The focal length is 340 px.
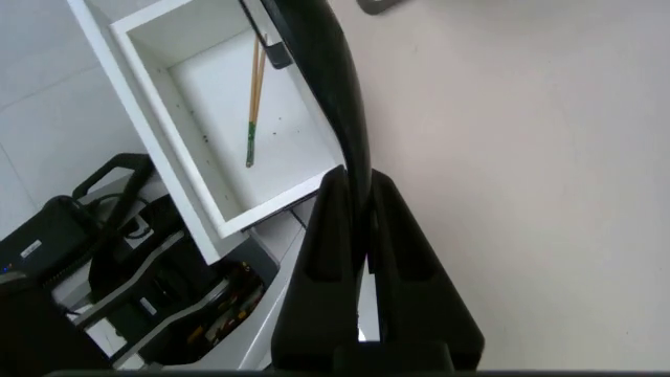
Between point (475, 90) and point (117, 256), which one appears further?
point (117, 256)

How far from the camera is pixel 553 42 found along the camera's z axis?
0.173m

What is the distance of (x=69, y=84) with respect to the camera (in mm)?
902

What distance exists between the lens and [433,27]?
0.552 ft

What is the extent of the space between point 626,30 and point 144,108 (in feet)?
1.540

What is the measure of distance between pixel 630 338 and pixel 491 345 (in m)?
0.074

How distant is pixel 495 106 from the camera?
0.170 metres

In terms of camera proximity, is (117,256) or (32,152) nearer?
(117,256)

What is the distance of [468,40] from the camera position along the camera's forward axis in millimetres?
169

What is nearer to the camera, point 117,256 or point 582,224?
point 582,224

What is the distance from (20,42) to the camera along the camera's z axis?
901 millimetres

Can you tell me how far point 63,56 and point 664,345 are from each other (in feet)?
4.016

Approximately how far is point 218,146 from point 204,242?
22.2 centimetres

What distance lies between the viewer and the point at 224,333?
720 millimetres

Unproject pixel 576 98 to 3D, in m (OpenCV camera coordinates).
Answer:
(0.124, -0.045, 0.173)

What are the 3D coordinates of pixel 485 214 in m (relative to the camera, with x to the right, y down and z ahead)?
(0.075, 0.013, 0.169)

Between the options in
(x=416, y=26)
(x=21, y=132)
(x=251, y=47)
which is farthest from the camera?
(x=21, y=132)

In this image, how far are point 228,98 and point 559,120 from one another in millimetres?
502

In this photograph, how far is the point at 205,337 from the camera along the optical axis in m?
0.752

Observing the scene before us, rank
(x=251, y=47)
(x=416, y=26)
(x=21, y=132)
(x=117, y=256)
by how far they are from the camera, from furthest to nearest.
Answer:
(x=21, y=132) → (x=117, y=256) → (x=251, y=47) → (x=416, y=26)

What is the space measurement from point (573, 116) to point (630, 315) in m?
0.107

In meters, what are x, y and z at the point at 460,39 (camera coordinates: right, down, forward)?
(0.063, -0.074, 0.169)

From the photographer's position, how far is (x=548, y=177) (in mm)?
172
